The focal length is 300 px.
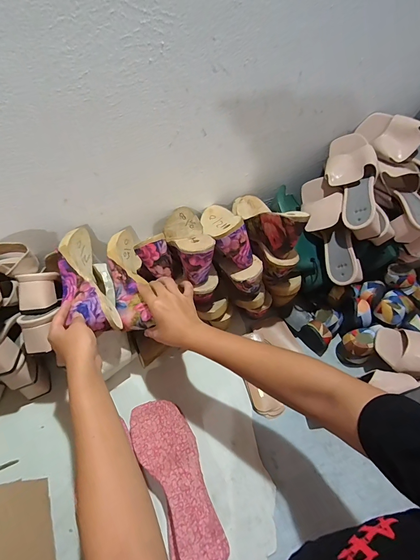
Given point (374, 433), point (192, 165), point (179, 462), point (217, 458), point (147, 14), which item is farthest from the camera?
point (192, 165)

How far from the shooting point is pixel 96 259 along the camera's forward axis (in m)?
0.707

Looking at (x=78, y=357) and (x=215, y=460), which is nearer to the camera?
(x=78, y=357)

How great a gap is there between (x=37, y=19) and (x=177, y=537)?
69.2 centimetres

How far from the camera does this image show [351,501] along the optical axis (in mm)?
487

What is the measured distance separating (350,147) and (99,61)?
0.492m

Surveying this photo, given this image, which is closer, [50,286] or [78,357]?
[78,357]

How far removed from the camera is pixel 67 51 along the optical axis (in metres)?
0.395

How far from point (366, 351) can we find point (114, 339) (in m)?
0.482

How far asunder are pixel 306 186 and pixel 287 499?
0.591 meters

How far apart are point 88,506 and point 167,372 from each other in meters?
0.326

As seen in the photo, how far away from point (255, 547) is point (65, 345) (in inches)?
16.27

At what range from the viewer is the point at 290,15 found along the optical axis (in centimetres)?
45.0

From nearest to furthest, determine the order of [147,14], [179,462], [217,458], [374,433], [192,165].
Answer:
1. [374,433]
2. [147,14]
3. [179,462]
4. [217,458]
5. [192,165]

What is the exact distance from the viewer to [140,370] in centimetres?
63.0

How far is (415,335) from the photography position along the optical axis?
0.578 m

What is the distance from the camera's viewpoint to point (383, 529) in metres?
0.227

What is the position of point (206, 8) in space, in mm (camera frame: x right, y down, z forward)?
(-5, -368, 410)

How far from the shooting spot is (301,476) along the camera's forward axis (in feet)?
1.683

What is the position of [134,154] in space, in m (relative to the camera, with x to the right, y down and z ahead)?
(-0.135, -0.224, 0.541)

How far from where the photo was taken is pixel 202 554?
41.0cm

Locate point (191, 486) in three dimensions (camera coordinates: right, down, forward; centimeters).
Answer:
(-2.8, 31.3, 46.0)

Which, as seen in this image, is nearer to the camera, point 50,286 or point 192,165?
point 50,286
